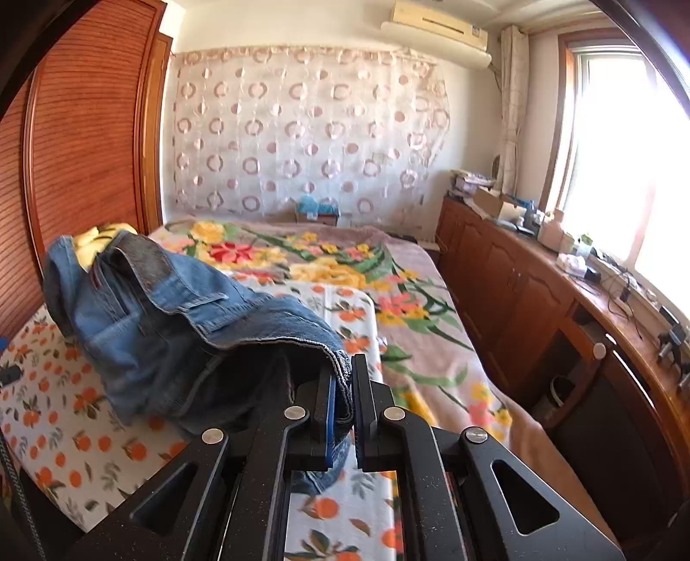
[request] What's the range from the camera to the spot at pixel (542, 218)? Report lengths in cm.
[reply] around 129.5 cm
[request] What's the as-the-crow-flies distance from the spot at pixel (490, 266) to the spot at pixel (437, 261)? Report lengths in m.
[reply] around 0.724 m
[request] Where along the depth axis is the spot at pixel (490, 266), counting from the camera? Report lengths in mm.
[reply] around 1419 mm
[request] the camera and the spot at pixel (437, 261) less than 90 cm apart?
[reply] nope
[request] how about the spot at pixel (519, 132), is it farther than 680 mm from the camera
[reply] yep
